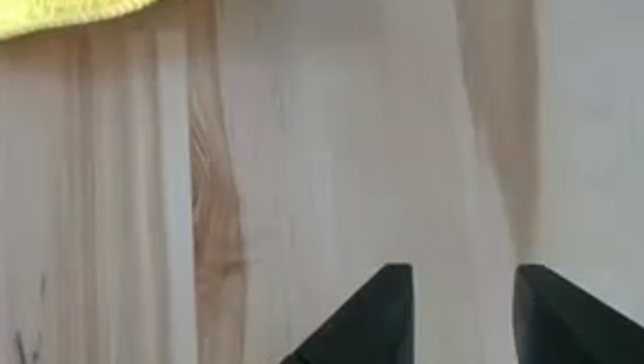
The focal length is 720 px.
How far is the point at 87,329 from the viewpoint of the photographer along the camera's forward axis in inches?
8.70

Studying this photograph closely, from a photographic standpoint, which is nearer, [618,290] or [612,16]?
[618,290]

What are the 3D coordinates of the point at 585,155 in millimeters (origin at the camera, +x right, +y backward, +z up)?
(90, -235, 9)

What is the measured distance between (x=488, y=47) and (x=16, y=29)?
15.5 cm

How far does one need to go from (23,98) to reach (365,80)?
0.358 feet

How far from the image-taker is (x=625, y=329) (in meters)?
0.08

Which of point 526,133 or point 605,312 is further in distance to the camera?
point 526,133

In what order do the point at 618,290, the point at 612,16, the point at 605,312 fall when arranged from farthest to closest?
the point at 612,16, the point at 618,290, the point at 605,312

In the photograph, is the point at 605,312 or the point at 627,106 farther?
the point at 627,106

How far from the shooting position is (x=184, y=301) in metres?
0.22

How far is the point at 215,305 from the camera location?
22.3 cm

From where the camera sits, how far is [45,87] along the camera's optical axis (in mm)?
240

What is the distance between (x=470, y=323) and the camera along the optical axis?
0.726 feet

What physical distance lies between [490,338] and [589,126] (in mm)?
81

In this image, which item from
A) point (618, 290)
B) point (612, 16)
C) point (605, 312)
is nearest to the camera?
point (605, 312)

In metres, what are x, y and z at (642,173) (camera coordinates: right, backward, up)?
(0.110, -0.234, 0.003)

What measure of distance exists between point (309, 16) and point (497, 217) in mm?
93

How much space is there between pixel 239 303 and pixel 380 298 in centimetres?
13.8

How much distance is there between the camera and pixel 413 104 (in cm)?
23.9

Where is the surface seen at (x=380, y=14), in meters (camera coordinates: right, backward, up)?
(0.021, -0.247, 0.058)

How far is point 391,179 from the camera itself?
0.764 feet

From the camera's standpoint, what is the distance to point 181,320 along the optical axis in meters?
0.22

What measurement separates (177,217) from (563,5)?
15.3cm
